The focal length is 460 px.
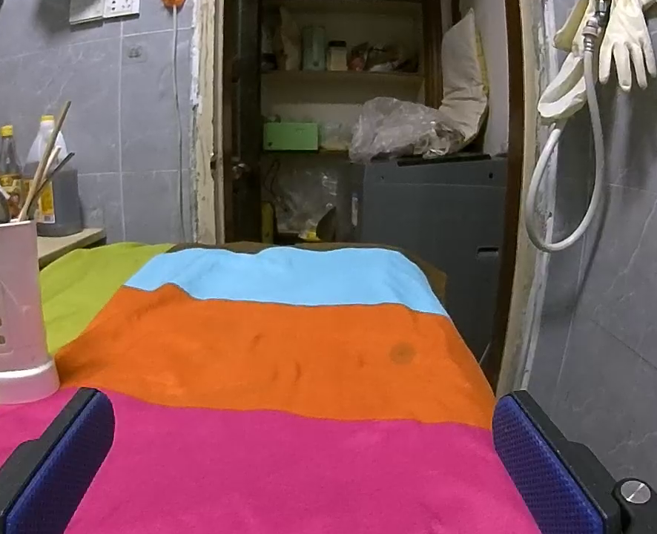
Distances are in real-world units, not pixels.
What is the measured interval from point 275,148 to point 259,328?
5.475 feet

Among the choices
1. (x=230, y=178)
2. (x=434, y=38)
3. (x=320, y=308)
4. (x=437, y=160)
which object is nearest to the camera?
(x=320, y=308)

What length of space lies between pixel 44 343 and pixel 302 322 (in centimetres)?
23.2

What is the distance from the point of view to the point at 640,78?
57.1cm

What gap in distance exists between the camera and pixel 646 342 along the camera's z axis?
2.213 ft

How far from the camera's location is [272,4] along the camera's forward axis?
6.203ft

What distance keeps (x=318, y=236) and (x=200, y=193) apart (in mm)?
1039

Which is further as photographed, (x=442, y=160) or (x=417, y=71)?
(x=417, y=71)

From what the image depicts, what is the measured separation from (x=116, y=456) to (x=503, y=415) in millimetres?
216

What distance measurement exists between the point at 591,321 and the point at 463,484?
83.4 centimetres

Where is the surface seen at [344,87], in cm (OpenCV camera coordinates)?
(8.5, -86.8, 209.0)

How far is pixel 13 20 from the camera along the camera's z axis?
0.762 metres

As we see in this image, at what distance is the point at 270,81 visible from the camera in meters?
2.051

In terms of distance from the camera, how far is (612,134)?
30.44 inches

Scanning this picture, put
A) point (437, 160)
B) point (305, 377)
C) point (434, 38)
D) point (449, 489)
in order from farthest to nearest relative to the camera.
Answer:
1. point (434, 38)
2. point (437, 160)
3. point (305, 377)
4. point (449, 489)

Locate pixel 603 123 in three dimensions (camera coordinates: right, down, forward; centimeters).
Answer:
(58.2, -29.5, 79.9)

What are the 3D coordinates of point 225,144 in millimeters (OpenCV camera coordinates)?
(-225, -269, 958)

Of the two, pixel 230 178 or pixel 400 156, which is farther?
pixel 400 156

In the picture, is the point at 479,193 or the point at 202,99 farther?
the point at 479,193

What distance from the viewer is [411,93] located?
2088 millimetres

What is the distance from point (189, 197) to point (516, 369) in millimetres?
849

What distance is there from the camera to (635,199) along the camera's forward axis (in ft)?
2.352

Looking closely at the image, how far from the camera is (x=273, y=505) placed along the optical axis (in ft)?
0.658
